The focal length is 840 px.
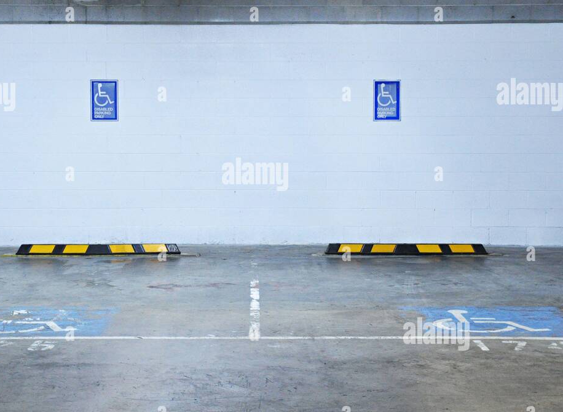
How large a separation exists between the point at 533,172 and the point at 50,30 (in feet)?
22.6

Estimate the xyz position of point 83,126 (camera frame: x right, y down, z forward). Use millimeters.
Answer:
(-2701, -1084, 11465)

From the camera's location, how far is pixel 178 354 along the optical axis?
6.33m

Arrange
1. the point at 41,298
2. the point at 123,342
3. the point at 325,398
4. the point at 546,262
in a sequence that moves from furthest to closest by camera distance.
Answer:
1. the point at 546,262
2. the point at 41,298
3. the point at 123,342
4. the point at 325,398

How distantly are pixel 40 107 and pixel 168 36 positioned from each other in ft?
6.51

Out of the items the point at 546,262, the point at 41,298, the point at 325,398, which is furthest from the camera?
the point at 546,262

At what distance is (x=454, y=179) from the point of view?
11681mm

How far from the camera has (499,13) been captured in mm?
11630

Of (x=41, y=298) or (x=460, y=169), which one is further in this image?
(x=460, y=169)

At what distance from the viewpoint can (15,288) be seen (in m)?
8.75

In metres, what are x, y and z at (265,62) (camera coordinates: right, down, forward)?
(-0.22, -1.97, 11.57)

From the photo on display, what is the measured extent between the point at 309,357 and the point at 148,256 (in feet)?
16.5

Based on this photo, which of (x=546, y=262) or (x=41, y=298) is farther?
(x=546, y=262)

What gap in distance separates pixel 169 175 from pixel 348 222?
2.54m

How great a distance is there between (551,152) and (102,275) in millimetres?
6315

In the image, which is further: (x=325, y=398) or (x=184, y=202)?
(x=184, y=202)

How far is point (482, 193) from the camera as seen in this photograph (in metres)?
11.7

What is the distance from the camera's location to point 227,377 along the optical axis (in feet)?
18.9

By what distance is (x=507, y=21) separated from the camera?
38.2ft

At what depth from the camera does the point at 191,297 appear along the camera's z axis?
844cm

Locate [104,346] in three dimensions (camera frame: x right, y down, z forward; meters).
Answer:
(-1.37, 1.09, 6.53)

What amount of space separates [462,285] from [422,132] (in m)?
3.16

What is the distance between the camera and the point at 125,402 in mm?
5222
